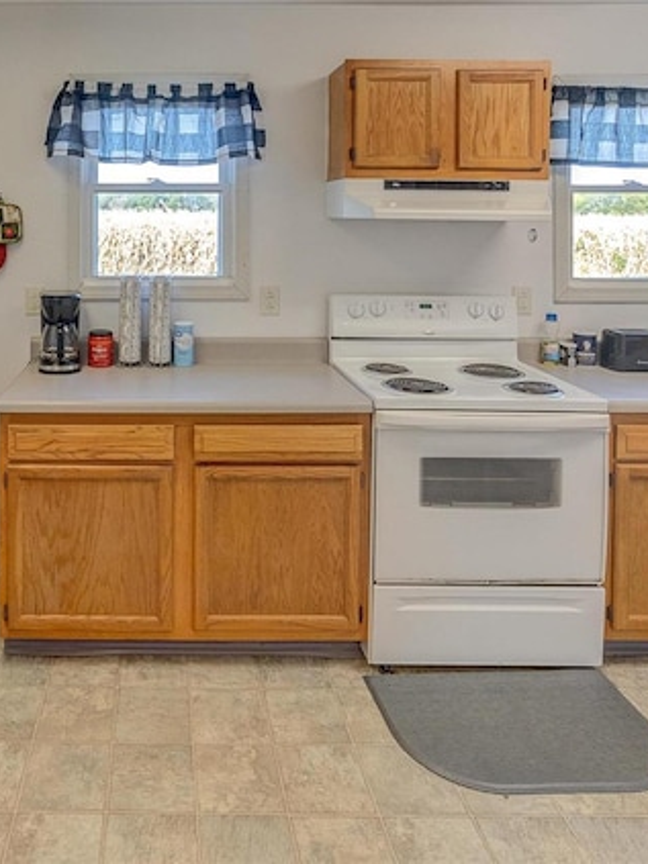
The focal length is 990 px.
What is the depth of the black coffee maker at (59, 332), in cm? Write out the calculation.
Opposite edges: (59, 292), (59, 373)
Physical span ≈ 30.1 cm
Apparent span = 373 − 292 = 81 px
Depth = focal length × physical span ÷ apparent span = 990 × 30.1 ÷ 81 = 367.9 cm
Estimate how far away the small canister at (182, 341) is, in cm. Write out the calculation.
Opposite edges: (183, 321), (183, 367)
Physical span ≈ 17.8 cm
Apparent span = 367 − 321 = 46 px
Depth = focal length × physical span ÷ apparent span = 990 × 17.8 ÷ 46 = 383.1 cm
